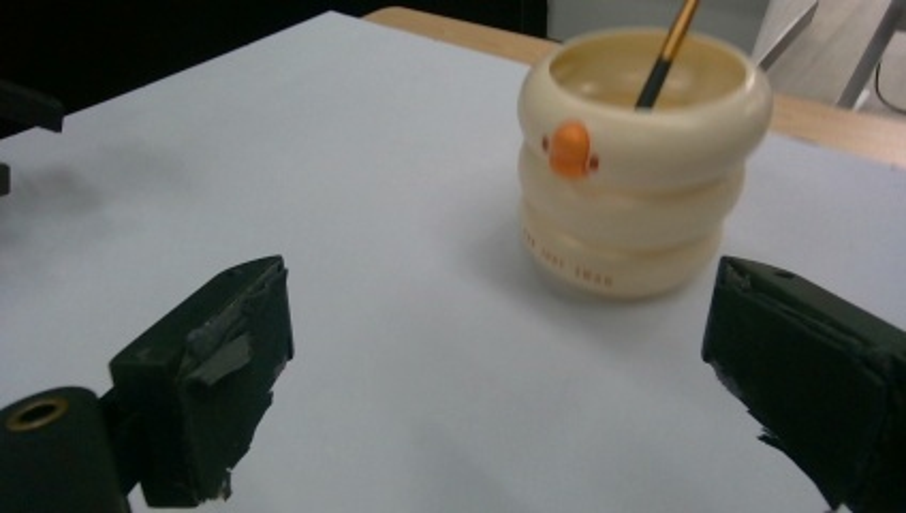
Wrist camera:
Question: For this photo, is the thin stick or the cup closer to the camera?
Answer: The cup

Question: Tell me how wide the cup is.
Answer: ~3.6 inches

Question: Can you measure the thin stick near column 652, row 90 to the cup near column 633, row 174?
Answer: ~2.5 inches

